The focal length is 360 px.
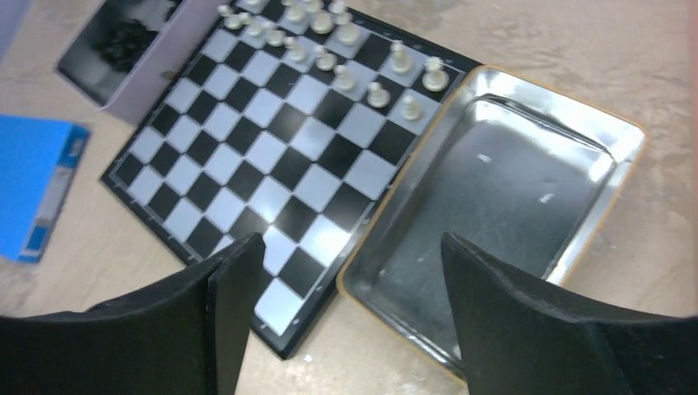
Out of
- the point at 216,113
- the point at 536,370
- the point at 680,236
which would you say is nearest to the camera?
the point at 536,370

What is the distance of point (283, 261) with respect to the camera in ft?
0.958

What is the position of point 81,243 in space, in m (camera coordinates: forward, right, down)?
(0.380, -0.295, 0.043)

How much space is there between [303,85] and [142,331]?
29.4 centimetres

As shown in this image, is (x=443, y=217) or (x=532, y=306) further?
(x=443, y=217)

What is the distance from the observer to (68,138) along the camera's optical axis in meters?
0.397

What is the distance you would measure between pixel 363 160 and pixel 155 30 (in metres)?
0.323

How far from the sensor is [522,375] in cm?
7.7

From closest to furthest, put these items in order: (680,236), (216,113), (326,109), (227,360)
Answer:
(227,360)
(680,236)
(326,109)
(216,113)

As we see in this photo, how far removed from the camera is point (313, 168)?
0.305m

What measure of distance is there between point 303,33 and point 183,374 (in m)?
0.332

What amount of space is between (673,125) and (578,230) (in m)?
0.105

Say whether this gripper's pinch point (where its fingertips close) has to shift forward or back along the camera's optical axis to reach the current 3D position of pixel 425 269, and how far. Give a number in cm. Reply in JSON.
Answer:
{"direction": "forward", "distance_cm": 12.3}

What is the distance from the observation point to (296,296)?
0.282 metres

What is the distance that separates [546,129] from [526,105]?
0.025 m

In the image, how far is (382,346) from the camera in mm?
271

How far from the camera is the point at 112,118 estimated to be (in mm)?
412

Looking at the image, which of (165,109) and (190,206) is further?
(165,109)

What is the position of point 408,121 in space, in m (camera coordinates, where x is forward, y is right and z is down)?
(0.291, 0.043, -0.067)

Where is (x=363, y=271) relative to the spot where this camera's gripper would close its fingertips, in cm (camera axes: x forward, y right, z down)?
(11.9, 0.7, 3.6)

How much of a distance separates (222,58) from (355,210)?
21.9 centimetres

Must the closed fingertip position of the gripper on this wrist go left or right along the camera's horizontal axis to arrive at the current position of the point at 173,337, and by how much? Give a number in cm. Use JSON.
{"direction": "left", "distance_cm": 3.7}

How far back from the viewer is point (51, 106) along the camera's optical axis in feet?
1.474

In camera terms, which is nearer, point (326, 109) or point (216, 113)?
point (326, 109)

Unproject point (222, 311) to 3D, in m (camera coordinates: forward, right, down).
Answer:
(0.101, -0.038, 0.031)

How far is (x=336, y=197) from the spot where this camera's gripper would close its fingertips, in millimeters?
145

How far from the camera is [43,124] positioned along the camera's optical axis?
0.418m
